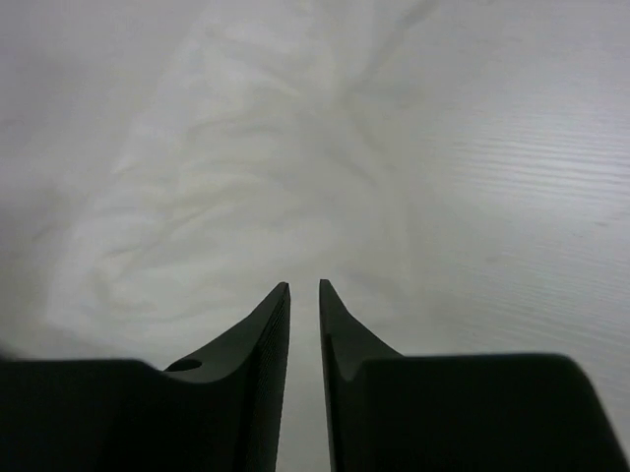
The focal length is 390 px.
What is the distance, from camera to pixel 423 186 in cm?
23.5

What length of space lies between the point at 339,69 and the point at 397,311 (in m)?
0.16

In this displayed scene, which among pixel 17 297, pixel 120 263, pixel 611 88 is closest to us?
pixel 611 88

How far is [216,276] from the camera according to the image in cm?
28.9

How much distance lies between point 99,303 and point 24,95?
217 mm

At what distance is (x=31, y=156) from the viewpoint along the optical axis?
363 mm

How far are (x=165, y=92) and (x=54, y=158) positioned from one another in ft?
0.45

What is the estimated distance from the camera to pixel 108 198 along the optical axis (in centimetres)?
32.7

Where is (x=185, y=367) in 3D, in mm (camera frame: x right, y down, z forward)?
(-25, 24, 73)

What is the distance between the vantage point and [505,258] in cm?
21.9

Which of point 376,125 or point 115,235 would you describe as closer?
point 376,125

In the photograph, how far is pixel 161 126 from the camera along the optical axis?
1.005ft

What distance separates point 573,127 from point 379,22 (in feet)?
0.43

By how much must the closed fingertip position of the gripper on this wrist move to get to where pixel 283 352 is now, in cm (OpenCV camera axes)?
(-0.5, 1.5, -3.3)

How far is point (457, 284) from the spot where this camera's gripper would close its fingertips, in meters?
0.12

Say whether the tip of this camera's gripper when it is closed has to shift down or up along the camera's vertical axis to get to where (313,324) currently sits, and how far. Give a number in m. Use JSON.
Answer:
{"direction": "down", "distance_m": 0.038}

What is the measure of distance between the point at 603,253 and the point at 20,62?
0.50 meters

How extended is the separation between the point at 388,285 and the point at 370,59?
0.474 ft

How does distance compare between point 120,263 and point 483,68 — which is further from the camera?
point 120,263

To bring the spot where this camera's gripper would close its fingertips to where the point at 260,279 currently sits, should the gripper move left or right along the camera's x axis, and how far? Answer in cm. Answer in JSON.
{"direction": "left", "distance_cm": 3.5}

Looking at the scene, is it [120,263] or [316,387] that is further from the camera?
[120,263]

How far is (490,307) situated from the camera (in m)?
0.22

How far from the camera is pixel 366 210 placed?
0.811 feet

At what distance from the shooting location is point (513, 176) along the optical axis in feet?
0.71

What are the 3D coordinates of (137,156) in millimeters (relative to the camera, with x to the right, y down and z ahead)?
(-147, -68, 315)

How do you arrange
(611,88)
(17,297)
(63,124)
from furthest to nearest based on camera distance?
1. (17,297)
2. (63,124)
3. (611,88)

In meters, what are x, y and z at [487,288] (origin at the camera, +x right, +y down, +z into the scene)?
(0.099, 0.028, 0.222)
